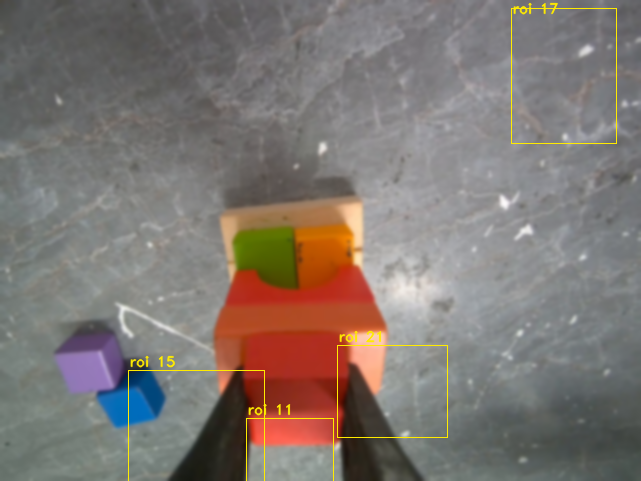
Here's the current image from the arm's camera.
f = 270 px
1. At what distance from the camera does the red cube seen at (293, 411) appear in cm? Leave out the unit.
8
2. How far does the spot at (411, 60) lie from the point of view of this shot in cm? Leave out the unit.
14
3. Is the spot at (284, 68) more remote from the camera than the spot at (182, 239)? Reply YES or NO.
NO
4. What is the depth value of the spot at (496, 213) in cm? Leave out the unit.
17
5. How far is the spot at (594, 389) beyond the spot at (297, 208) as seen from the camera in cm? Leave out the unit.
9
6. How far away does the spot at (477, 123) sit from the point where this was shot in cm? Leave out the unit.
15
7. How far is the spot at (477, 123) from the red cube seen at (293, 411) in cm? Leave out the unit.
15
